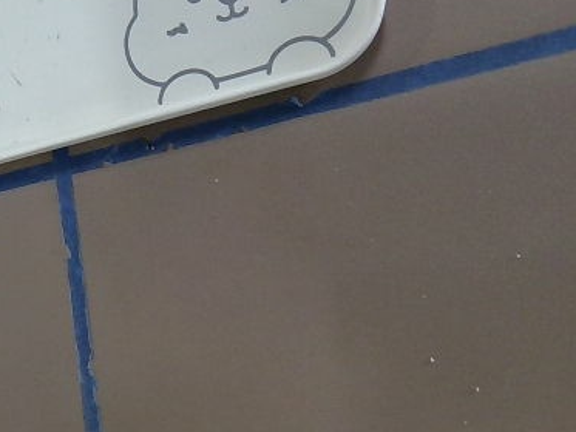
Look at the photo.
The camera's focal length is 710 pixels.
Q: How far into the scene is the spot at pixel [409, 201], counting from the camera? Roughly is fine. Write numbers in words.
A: Thirty-two centimetres.
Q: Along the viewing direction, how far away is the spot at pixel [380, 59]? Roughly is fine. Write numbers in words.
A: Thirty-three centimetres.
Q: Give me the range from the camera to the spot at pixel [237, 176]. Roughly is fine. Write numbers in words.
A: Thirty-four centimetres.
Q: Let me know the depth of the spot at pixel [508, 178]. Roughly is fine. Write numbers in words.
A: Thirty-one centimetres.
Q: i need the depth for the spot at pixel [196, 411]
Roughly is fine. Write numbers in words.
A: Thirty-three centimetres.
